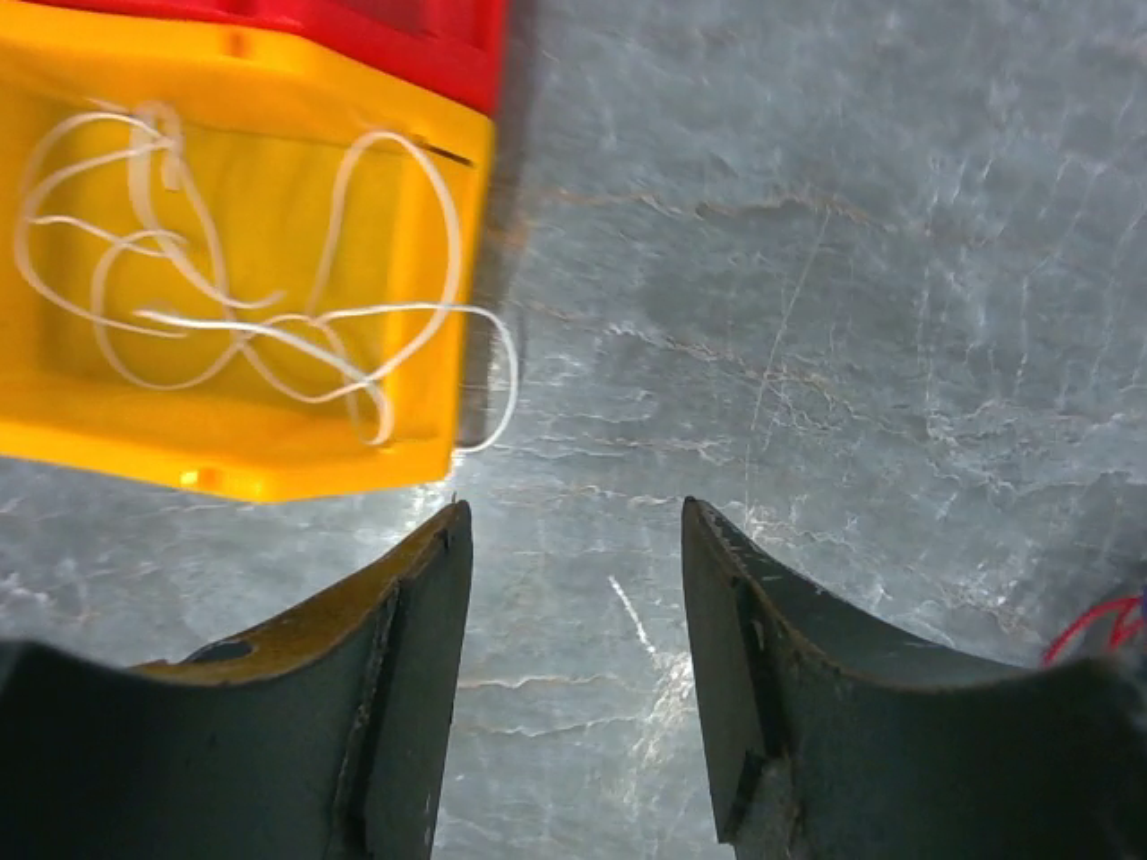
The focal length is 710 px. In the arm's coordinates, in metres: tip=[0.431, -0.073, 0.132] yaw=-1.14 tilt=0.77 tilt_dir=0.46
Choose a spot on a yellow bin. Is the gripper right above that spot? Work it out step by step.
Yellow bin: pixel (273, 108)
Where the gripper would land: (586, 453)
Offset right in the image ≈ -0.093 m
Offset up in the image ≈ 0.111 m
Image right, in the arm's axes = (cos(yaw), sin(yaw)) = (cos(-1.14), sin(-1.14)) = (0.418, -0.909)
Image up, in the arm's axes = (-sin(yaw), cos(yaw)) = (0.909, 0.418)
Move = offset right × image right + offset up × image up = -0.093 × (0.418, -0.909) + 0.111 × (0.909, 0.418) = (0.062, 0.131) m
Goal = tip + move = (0.431, -0.073) + (0.062, 0.131) = (0.493, 0.058) m
Length of the move = √(0.062² + 0.131²) = 0.145 m
Lined up (within 0.02 m)? 0.145 ≥ 0.02, so no
